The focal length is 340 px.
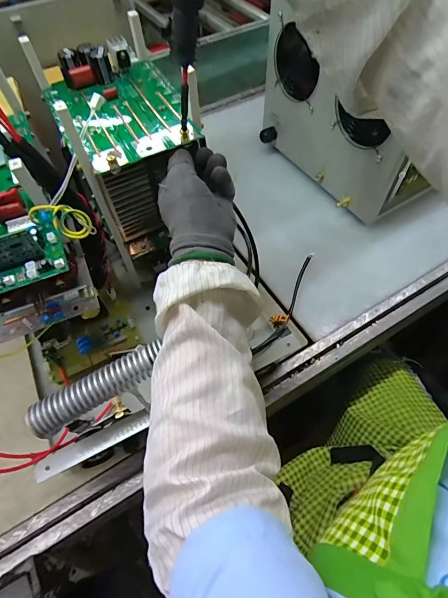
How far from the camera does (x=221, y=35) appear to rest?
1.048 m

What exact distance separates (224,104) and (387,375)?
712 millimetres

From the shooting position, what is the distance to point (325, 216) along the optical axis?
2.106 ft

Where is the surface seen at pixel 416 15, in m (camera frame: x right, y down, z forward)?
(0.115, -0.169, 0.205)

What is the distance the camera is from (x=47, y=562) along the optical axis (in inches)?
15.22

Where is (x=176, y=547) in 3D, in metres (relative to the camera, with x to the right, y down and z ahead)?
(-0.029, 0.153, 0.213)

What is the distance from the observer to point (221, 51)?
1004mm

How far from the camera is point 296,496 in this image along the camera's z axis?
558 millimetres

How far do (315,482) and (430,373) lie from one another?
0.555 m

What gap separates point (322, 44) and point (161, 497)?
34.2 cm

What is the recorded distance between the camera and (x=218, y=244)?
0.325 meters

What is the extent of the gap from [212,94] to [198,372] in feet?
3.053

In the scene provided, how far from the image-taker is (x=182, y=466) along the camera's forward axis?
238 mm

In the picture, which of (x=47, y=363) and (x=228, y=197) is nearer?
(x=228, y=197)

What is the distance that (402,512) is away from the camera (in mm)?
196

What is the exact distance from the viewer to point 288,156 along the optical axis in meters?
0.700

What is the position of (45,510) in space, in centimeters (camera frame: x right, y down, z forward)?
(-21.1, 25.1, 40.9)

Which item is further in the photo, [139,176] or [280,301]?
[280,301]

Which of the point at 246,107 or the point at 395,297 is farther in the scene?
the point at 246,107

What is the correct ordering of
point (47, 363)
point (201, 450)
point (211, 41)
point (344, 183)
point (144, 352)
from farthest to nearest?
point (211, 41) → point (344, 183) → point (47, 363) → point (144, 352) → point (201, 450)

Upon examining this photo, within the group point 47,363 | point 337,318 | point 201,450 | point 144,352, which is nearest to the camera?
point 201,450

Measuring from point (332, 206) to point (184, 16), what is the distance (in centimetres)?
44.7

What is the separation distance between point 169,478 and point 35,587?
269 millimetres
